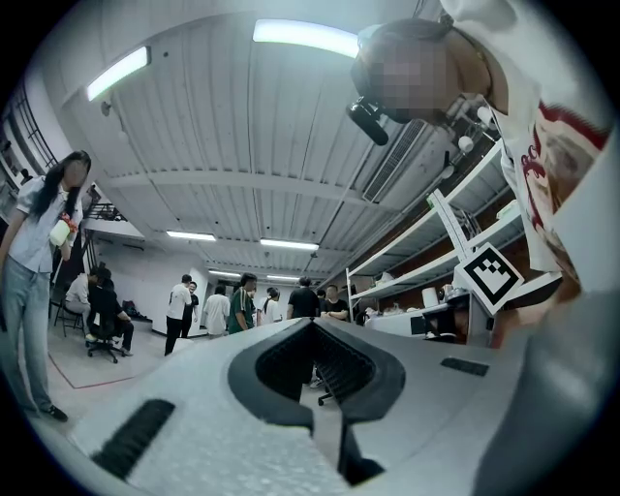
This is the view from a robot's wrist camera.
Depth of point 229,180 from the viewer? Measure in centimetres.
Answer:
Its depth is about 186.6cm.
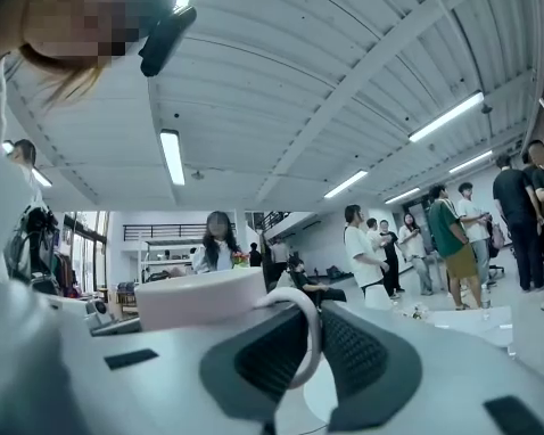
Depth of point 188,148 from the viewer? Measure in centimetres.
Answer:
Its depth is about 253.3cm.
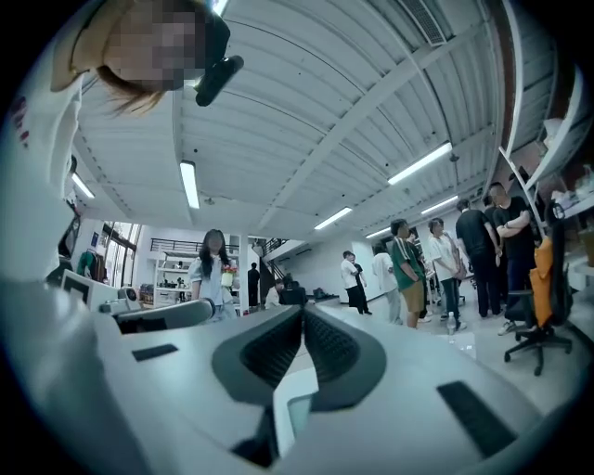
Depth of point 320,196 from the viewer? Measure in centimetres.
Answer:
Its depth is about 324.7cm.
